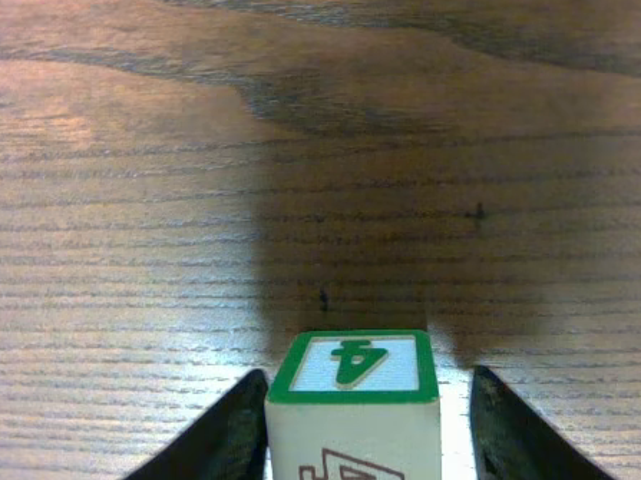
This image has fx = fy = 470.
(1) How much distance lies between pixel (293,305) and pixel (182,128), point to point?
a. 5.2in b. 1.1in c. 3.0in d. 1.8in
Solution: d. 1.8in
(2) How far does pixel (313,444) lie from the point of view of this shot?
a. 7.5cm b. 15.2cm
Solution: a. 7.5cm
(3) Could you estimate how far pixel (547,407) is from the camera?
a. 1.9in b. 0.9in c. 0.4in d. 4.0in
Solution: d. 4.0in
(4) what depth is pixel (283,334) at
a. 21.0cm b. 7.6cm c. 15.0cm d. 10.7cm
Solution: d. 10.7cm
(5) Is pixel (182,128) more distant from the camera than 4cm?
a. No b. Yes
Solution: b. Yes
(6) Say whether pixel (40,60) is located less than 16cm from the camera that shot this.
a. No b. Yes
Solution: b. Yes
